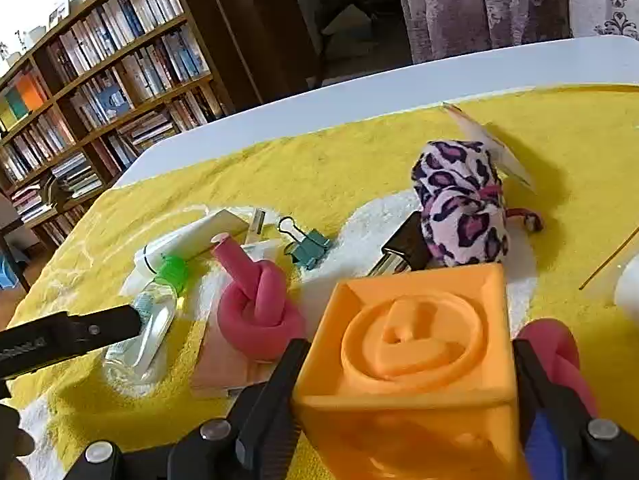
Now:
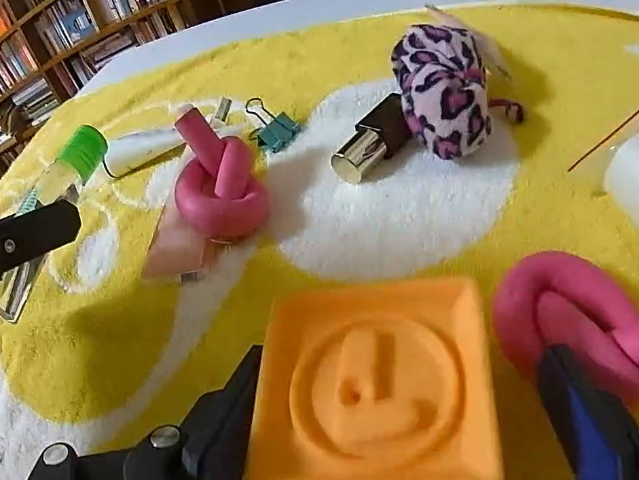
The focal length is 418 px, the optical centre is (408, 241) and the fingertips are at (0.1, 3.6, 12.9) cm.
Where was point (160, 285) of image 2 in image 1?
[208, 398]
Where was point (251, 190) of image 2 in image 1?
[288, 314]
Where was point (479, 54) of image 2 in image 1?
[494, 168]
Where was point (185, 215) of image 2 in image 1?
[227, 336]
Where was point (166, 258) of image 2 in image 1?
[212, 373]
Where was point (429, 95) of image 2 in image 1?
[446, 224]
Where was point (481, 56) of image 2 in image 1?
[497, 169]
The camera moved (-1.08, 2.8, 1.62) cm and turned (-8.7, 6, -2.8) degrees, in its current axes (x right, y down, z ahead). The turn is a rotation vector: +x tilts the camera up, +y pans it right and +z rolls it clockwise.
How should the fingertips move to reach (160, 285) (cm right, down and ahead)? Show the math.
Match in image 1: (208, 398)
Lens distortion: too large to triangulate
Depth by eye ≈ 17.9 cm
Right of the camera ≈ -12.2 cm
Down from the camera ≈ 2.2 cm
Offset = (right, down, depth) - fingertips = (-12.2, 2.2, 17.9) - (0.1, 3.6, 12.9) = (-12.3, -1.4, 5.0) cm
Is that point where the fingertips would close? no
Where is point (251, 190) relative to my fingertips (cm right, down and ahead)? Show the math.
Match in image 1: (288, 314)
Lens distortion: too large to triangulate
Depth by eye ≈ 19.0 cm
Right of the camera ≈ -7.5 cm
Down from the camera ≈ -2.4 cm
Offset = (right, down, depth) - fingertips = (-7.5, -2.4, 19.0) - (0.1, 3.6, 12.9) = (-7.6, -6.0, 6.1) cm
Is that point where the fingertips would close? no
